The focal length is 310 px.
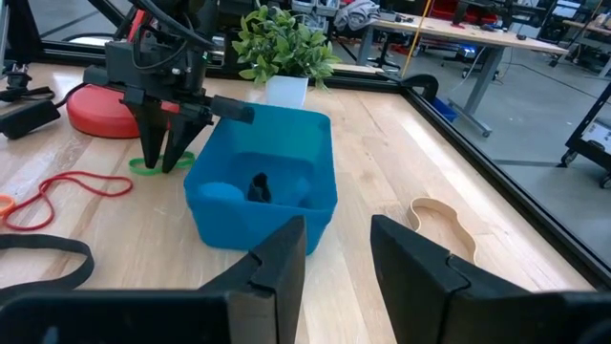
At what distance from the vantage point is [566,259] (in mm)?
340

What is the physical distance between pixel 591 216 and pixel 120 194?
8.406 ft

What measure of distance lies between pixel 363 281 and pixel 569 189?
2.61m

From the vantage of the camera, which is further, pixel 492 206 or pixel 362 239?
pixel 492 206

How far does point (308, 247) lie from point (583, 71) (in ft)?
24.62

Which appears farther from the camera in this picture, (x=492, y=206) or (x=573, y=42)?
(x=573, y=42)

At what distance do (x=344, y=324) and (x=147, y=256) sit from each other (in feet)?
0.57

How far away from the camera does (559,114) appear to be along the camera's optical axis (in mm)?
3470

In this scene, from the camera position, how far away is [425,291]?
0.07 meters

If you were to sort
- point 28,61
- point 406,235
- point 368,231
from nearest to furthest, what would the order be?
1. point 406,235
2. point 368,231
3. point 28,61

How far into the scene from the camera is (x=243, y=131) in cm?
39.8

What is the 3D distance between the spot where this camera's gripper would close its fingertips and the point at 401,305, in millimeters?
36

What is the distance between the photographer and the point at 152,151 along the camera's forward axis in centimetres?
35.1

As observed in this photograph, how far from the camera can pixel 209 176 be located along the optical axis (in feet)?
0.99

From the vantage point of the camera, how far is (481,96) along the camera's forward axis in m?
2.80

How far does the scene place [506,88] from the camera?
13.212ft

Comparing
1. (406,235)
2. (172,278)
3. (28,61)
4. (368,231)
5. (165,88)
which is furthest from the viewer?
(28,61)

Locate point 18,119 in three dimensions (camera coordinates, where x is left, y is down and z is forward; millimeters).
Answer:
(341, -65, 361)

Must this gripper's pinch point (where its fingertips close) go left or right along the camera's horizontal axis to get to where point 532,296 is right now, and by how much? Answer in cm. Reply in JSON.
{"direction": "right", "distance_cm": 1.9}

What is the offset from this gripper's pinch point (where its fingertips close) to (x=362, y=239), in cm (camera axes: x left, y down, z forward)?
(-4.6, 4.8, 21.1)

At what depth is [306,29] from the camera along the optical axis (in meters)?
0.44

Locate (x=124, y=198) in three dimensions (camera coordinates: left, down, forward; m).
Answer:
(0.189, 0.024, 0.317)

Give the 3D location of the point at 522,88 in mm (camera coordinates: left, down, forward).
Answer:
(-2912, -1168, 4137)

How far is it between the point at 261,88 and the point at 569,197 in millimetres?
2401

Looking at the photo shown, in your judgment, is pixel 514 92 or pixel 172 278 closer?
pixel 172 278

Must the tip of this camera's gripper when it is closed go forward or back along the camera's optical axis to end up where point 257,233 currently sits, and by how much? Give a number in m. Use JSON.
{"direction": "forward", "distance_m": 0.154}

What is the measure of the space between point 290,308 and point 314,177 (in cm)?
32.1
